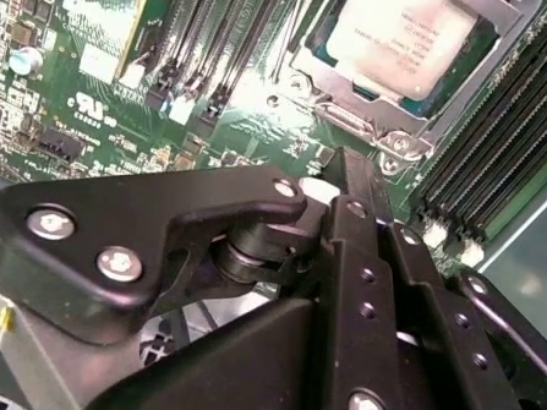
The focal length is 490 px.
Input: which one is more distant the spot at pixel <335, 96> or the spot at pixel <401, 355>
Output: The spot at pixel <335, 96> sits farther back.
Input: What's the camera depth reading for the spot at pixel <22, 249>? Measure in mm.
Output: The camera is 68 millimetres from the spot at pixel <22, 249>.
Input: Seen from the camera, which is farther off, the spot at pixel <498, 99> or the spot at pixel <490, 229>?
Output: The spot at pixel <490, 229>, by depth.
